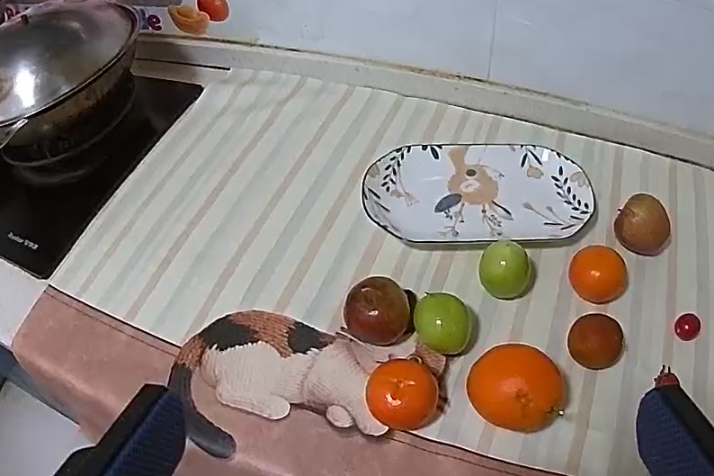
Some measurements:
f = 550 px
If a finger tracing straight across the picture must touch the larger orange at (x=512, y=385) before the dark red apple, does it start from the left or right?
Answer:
right
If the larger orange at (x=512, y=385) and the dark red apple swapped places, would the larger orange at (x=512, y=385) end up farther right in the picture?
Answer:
no
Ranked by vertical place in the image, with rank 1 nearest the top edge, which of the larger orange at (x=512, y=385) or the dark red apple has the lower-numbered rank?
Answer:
the dark red apple
